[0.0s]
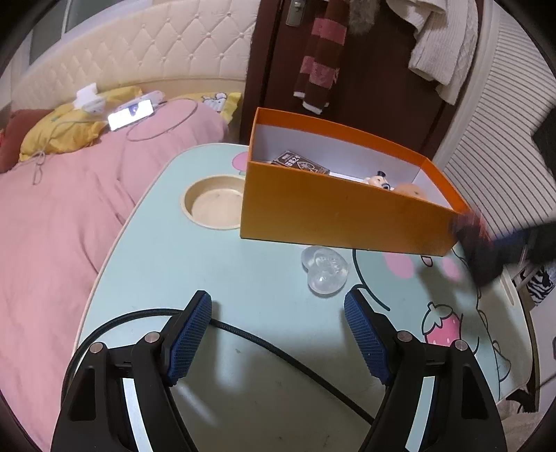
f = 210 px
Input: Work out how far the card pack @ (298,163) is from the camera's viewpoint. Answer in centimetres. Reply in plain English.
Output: The z-distance from the camera to the card pack @ (298,163) is 21.6 centimeters.
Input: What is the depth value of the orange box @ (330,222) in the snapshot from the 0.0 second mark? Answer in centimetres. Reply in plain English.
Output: Looking through the camera, the orange box @ (330,222) in the snapshot from the 0.0 second mark is about 15.3 centimeters away.
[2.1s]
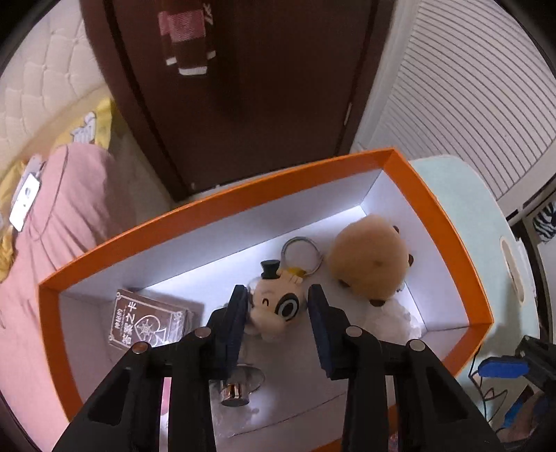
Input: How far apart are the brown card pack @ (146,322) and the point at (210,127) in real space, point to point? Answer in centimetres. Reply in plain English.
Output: The 3D distance between the brown card pack @ (146,322) and the point at (210,127) comes to 63.6 centimeters.
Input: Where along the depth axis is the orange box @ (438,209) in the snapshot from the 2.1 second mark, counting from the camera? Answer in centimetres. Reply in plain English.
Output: In camera coordinates, the orange box @ (438,209) in the snapshot from the 2.1 second mark has a depth of 9.3 centimeters.
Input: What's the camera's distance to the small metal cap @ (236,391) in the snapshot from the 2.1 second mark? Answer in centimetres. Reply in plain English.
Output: The estimated depth of the small metal cap @ (236,391) in the snapshot from the 2.1 second mark from the camera is 8.8 centimeters.
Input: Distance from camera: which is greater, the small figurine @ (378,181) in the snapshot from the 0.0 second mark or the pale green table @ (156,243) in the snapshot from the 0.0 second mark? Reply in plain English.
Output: Of the small figurine @ (378,181) in the snapshot from the 0.0 second mark and the pale green table @ (156,243) in the snapshot from the 0.0 second mark, the more remote from the camera is the small figurine.
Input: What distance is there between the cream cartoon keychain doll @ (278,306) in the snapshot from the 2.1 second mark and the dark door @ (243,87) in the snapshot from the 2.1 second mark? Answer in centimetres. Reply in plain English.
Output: The Euclidean distance from the cream cartoon keychain doll @ (278,306) in the snapshot from the 2.1 second mark to the dark door @ (243,87) in the snapshot from the 2.1 second mark measures 60.7 centimeters.
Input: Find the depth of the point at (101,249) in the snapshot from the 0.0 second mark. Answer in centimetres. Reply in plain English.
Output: From where the picture was taken, the point at (101,249) in the snapshot from the 0.0 second mark is about 21.5 centimeters away.
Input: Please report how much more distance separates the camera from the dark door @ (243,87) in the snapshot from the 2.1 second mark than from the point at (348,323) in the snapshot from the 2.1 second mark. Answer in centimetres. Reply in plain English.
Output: How much farther the dark door @ (243,87) in the snapshot from the 2.1 second mark is than the point at (348,323) in the snapshot from the 2.1 second mark from the camera: 41.0 centimeters.
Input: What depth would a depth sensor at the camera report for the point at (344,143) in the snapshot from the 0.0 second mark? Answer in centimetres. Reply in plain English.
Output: The point at (344,143) in the snapshot from the 0.0 second mark lies at roughly 22.5 centimeters from the camera.
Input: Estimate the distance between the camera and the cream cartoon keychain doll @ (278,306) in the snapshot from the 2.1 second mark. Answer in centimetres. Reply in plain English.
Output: The distance between the lens and the cream cartoon keychain doll @ (278,306) in the snapshot from the 2.1 second mark is 10.0 centimeters.
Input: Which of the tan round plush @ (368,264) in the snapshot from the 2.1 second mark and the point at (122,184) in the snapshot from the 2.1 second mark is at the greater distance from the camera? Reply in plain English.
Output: When the tan round plush @ (368,264) in the snapshot from the 2.1 second mark and the point at (122,184) in the snapshot from the 2.1 second mark are compared by camera distance, the farther is the point at (122,184) in the snapshot from the 2.1 second mark.
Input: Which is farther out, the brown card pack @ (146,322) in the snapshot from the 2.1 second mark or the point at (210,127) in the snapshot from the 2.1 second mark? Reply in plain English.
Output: Of the brown card pack @ (146,322) in the snapshot from the 2.1 second mark and the point at (210,127) in the snapshot from the 2.1 second mark, the one sitting further away is the point at (210,127) in the snapshot from the 2.1 second mark.
